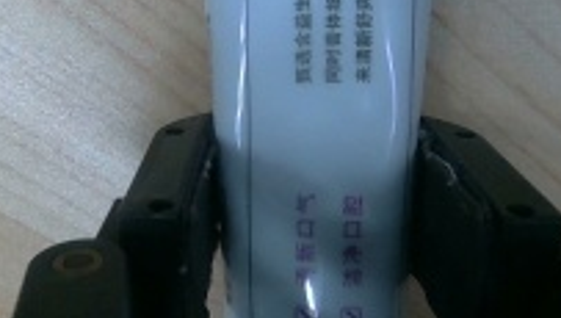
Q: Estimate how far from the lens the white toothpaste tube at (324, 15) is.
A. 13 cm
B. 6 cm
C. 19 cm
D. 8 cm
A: D
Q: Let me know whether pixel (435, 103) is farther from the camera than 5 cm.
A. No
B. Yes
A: B
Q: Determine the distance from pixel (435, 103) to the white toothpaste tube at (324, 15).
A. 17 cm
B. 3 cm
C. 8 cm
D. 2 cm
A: B
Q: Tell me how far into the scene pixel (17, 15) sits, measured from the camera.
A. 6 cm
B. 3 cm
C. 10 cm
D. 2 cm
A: C
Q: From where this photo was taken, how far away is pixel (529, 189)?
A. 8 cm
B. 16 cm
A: A
